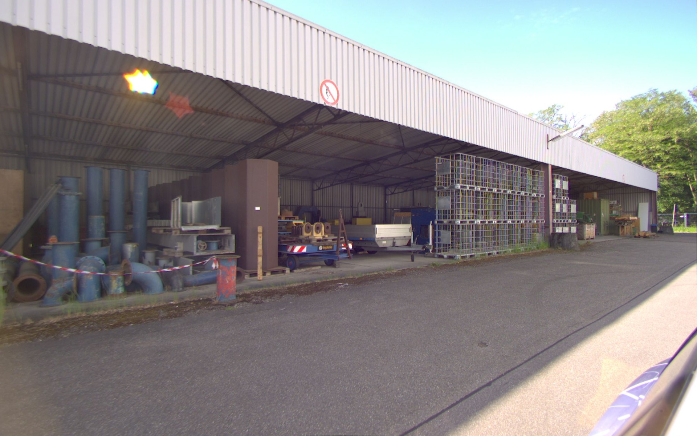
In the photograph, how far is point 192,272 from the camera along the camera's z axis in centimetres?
787

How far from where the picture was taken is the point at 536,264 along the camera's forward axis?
1094 centimetres

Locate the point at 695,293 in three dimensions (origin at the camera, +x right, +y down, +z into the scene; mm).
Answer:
(6689, 1465, 6861)

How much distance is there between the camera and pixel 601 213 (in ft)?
94.5

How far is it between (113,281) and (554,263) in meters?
11.7

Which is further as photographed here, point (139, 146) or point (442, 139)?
point (442, 139)

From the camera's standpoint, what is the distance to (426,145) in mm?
18021

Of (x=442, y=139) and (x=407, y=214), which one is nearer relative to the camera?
(x=407, y=214)

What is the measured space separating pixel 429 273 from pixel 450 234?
10.8ft

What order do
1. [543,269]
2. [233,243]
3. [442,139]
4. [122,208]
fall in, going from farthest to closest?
[442,139]
[543,269]
[122,208]
[233,243]

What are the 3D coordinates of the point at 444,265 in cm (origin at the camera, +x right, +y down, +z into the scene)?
(290, 143, 1037)

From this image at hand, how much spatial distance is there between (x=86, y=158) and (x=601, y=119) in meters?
61.5

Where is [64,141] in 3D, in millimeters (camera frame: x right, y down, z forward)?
(-11408, -2830, 14734)

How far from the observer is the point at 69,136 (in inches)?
558

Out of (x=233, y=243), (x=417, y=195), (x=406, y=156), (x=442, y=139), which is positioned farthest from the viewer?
(x=417, y=195)

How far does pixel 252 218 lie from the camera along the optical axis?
8389mm

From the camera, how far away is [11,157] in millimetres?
15410

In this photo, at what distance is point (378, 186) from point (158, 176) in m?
16.7

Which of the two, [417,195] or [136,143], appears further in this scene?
[417,195]

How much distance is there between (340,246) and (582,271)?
644 cm

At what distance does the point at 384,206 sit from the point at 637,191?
2612cm

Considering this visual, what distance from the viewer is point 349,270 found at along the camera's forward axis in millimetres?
9270

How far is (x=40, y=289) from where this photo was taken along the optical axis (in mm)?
6103
